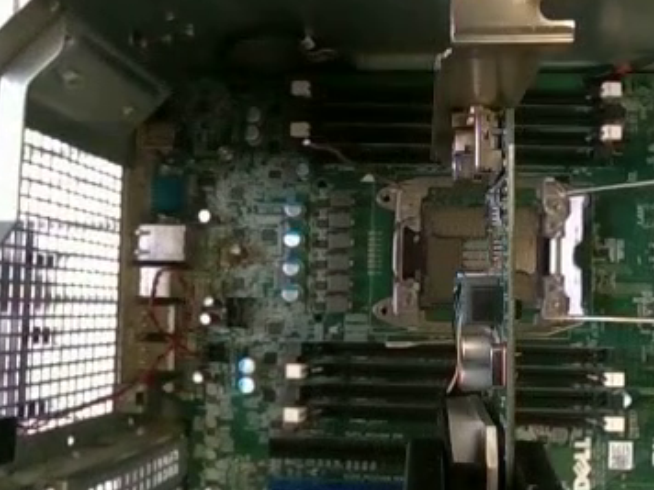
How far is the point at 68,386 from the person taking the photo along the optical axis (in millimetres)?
298

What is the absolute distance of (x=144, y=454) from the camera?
0.320 metres

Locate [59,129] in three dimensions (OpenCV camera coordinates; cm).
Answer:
(-10.0, -4.3, 28.9)

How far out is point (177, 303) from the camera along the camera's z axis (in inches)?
14.17

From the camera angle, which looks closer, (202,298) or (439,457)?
(439,457)

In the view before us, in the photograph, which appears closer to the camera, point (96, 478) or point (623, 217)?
point (96, 478)

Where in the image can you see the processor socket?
[449,261]

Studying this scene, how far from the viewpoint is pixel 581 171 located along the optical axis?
33.8cm

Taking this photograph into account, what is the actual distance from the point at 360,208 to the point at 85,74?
141mm

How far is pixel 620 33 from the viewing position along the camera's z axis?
0.970 feet

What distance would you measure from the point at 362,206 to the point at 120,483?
0.164 m

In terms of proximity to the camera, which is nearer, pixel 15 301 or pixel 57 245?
pixel 15 301

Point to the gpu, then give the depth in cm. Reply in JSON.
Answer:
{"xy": [482, 362], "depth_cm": 15.0}

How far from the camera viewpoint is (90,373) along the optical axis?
315 millimetres

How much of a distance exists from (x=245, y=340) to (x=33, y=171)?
0.133m

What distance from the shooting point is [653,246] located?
1.077 feet

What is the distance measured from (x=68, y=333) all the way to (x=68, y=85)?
96mm

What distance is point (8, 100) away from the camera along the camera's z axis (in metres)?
0.248

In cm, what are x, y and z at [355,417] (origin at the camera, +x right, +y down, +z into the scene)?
(1.4, 8.4, 34.8)
